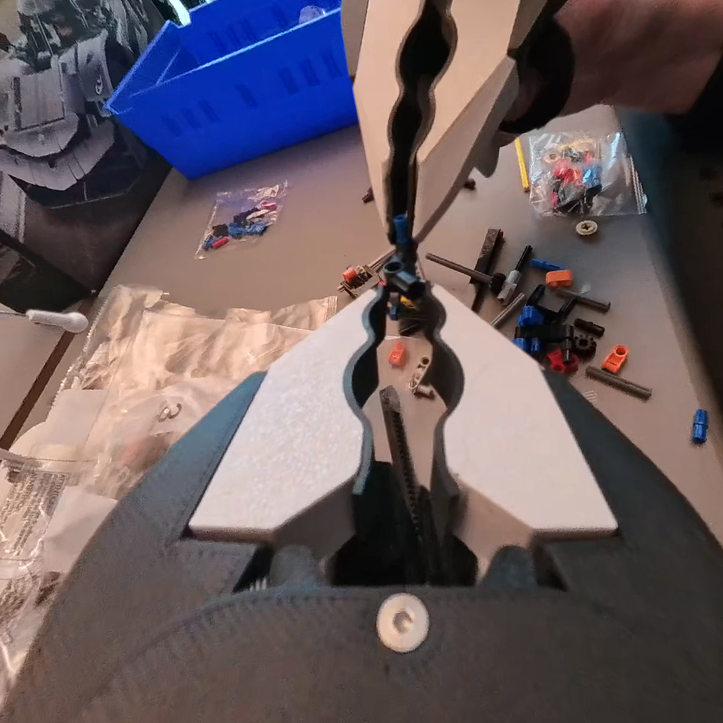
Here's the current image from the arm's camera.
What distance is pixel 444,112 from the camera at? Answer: Approximately 0.130 m
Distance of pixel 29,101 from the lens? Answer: Approximately 0.413 m
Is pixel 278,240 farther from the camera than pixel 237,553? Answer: Yep
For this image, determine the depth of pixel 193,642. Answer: Approximately 0.052 m
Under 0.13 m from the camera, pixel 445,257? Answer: Nope
